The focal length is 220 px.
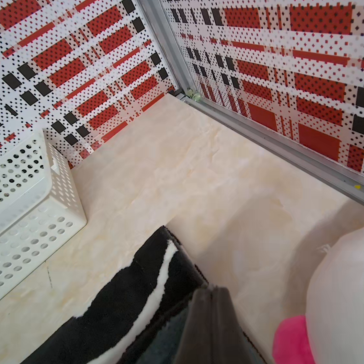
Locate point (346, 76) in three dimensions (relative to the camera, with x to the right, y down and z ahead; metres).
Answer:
(0.173, -0.104, 0.211)

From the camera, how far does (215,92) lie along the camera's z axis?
1.628 feet

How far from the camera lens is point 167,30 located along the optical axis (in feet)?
1.57

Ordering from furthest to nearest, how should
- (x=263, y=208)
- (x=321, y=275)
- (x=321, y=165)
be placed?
(x=321, y=165) → (x=263, y=208) → (x=321, y=275)

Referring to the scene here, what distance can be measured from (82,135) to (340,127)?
517mm

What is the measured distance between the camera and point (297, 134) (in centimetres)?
33.9

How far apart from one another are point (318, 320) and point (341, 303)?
0.02 m

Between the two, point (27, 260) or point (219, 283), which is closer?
point (219, 283)

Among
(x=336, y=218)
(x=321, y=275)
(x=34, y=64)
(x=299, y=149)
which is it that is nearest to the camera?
(x=321, y=275)

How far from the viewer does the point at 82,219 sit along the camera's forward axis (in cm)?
37.1

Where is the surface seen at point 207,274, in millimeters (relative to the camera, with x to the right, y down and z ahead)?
(29, 96, 239)

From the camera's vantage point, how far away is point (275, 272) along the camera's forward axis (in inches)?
8.17

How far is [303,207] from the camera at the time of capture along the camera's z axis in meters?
0.23

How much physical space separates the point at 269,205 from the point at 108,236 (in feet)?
0.78

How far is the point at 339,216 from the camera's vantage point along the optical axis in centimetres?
20.9

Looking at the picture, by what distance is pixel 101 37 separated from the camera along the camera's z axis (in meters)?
0.47

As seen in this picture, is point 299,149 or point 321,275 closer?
point 321,275

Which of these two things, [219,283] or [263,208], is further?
[263,208]

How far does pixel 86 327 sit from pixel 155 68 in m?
0.49

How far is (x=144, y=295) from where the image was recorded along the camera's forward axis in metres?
0.25

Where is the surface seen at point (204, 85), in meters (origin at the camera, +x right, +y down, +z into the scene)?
(0.057, -0.217, 0.525)

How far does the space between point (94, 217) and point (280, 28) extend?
369 millimetres

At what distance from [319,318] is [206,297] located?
0.09 m
